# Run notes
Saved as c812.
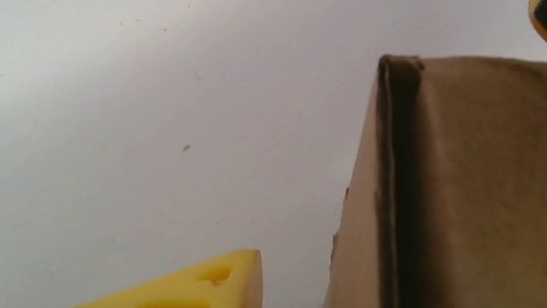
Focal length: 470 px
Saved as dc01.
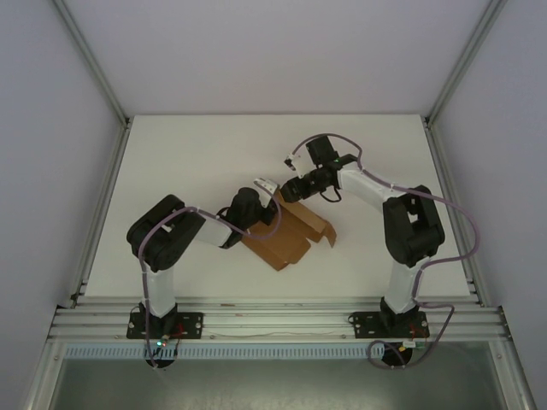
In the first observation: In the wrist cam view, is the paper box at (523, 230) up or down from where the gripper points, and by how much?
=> Up 30 mm
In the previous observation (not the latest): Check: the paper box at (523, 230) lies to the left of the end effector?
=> No
